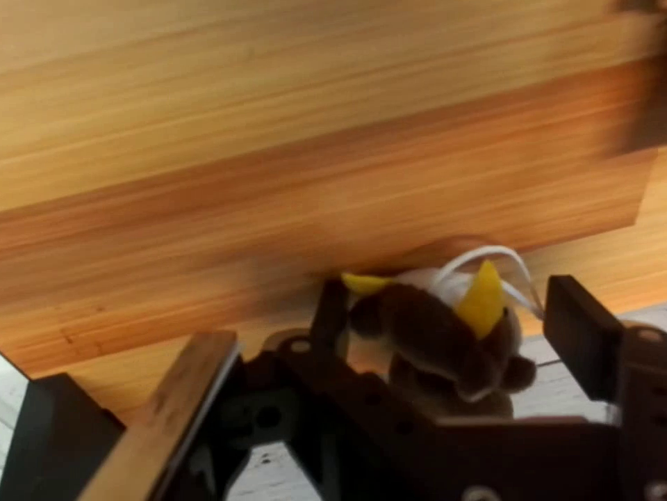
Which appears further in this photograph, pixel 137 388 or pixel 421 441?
pixel 137 388

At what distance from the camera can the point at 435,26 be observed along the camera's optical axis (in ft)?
0.362

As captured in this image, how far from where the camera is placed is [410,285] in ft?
0.492

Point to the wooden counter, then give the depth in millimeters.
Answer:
(272,209), 138 millimeters

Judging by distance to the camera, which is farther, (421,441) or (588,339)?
(588,339)

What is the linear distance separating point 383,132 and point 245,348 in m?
0.089

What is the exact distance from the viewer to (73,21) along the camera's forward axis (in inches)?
4.07

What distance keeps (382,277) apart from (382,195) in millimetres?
31

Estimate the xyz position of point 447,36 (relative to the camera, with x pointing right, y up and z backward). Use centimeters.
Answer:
(2.6, 4.8, -11.2)

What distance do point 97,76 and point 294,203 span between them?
2.08 inches

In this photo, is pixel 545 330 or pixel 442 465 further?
pixel 545 330

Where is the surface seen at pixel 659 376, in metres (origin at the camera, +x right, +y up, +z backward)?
(0.062, -0.024, -0.093)

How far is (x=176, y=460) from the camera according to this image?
0.088m

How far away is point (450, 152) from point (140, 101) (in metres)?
0.075

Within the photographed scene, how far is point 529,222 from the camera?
0.152 metres

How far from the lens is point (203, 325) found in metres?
0.166

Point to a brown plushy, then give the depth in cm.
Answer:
[424, 327], 13.8 cm

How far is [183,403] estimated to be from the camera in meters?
0.101

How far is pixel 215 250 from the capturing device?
0.145m
